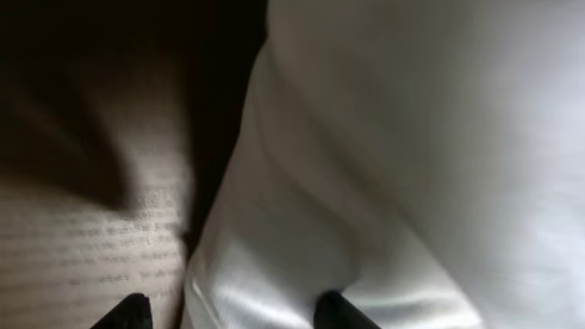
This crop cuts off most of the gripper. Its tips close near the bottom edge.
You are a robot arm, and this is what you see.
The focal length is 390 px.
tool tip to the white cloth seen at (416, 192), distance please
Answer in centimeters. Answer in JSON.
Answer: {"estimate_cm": 6.2}
